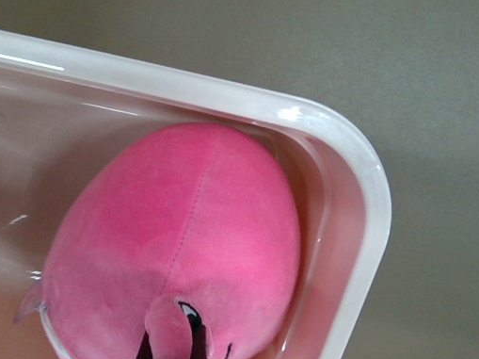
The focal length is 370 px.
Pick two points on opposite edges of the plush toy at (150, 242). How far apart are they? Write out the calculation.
True size ≈ 13.0 cm
Opposite edges: (90, 182), (258, 350)
Apparent size = √((258 − 90)² + (350 − 182)²) = 238 px
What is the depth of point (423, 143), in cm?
29.5
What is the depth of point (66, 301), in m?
0.178
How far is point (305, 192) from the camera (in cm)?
27.6
